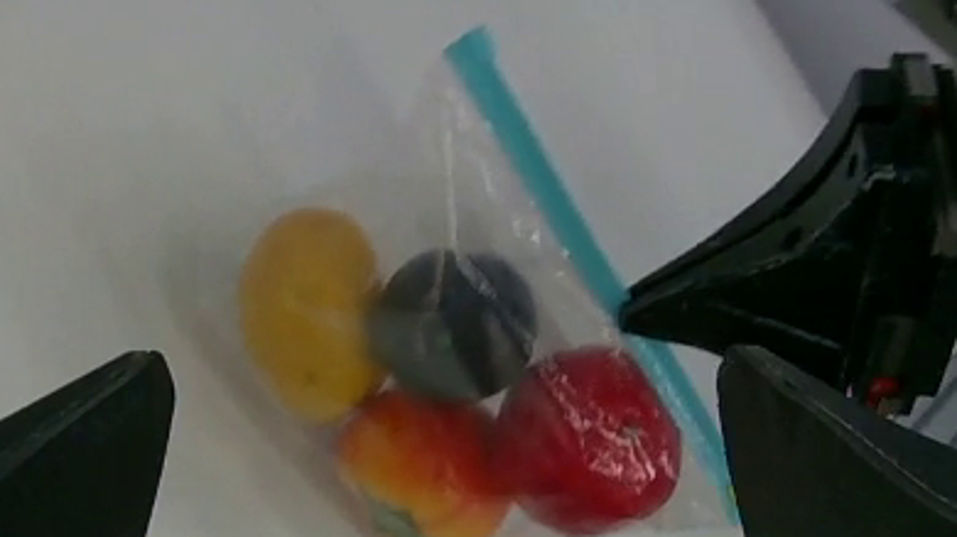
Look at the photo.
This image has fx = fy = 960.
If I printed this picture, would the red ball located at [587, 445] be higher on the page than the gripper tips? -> no
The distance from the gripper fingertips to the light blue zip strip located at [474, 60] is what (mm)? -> 196 millimetres
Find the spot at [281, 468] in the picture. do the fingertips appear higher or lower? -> higher
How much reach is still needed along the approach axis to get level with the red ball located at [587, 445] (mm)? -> 93 millimetres
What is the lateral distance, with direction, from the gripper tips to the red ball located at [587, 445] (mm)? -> 55 millimetres to the right
